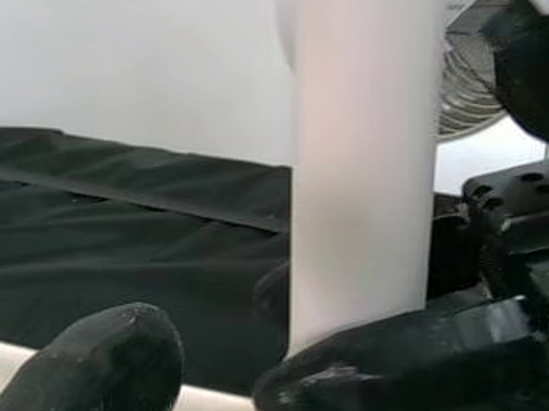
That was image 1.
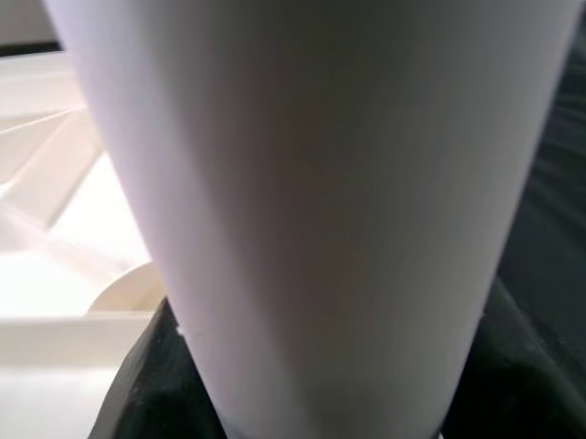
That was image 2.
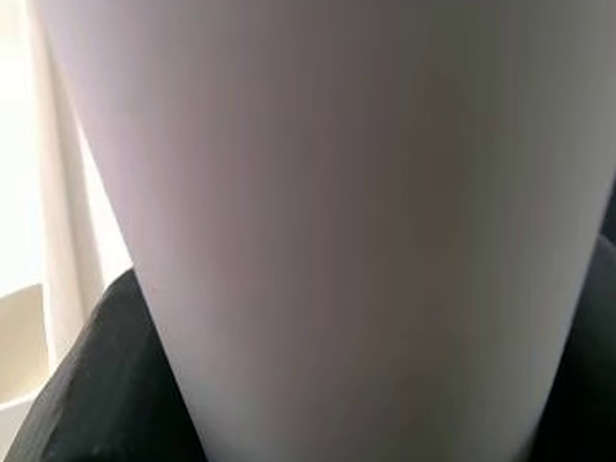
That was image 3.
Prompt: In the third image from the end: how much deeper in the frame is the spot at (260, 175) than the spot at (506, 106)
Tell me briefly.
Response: It's 32.5 centimeters farther away.

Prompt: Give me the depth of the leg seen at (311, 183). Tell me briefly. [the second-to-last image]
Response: Roughly 4.6 centimeters from the viewpoint.

